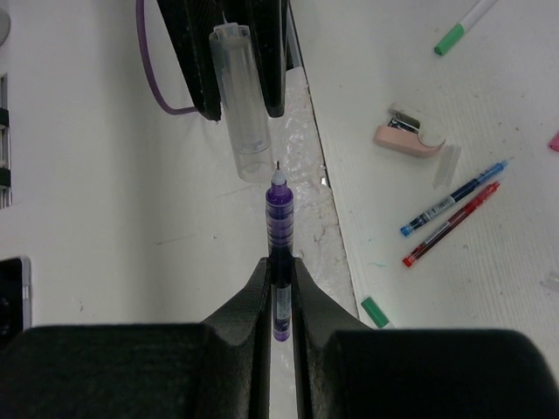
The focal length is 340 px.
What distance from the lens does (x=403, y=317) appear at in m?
0.336

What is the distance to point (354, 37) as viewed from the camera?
39.1 centimetres

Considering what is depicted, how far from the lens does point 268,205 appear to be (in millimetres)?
114

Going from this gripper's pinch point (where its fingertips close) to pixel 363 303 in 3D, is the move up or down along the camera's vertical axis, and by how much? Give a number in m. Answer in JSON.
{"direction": "down", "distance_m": 0.071}

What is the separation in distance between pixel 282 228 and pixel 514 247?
28.6 centimetres

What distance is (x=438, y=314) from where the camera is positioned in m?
0.326

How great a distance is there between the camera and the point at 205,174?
1.406 feet

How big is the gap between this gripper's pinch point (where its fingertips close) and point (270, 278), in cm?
3.3

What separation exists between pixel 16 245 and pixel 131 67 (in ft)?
1.083

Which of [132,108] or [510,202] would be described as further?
[132,108]

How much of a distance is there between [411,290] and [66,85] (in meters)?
0.583

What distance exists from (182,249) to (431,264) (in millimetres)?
286

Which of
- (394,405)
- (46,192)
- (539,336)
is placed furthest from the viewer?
(46,192)

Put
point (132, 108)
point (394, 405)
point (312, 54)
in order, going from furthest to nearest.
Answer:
point (132, 108) > point (312, 54) > point (394, 405)

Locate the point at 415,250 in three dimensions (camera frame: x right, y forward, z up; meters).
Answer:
(0.127, 0.337, -0.035)

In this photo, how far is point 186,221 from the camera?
429 mm

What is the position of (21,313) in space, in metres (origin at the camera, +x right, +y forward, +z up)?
(-0.391, 0.501, -0.146)

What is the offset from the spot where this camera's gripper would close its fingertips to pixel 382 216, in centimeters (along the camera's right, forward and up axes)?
(10.0, 20.5, 1.7)

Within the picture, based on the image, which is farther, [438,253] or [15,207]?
[15,207]

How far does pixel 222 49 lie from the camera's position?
75 mm

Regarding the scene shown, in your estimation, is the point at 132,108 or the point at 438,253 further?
the point at 132,108

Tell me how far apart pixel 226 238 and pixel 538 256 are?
314mm

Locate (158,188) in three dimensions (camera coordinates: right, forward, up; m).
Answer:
(-0.168, 0.450, 0.034)

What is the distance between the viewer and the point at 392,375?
0.031 meters

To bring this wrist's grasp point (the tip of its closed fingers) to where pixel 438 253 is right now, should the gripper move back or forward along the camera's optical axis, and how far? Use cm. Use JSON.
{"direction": "forward", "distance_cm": 18.4}

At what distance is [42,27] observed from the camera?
575 millimetres

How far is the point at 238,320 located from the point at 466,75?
36.7 cm
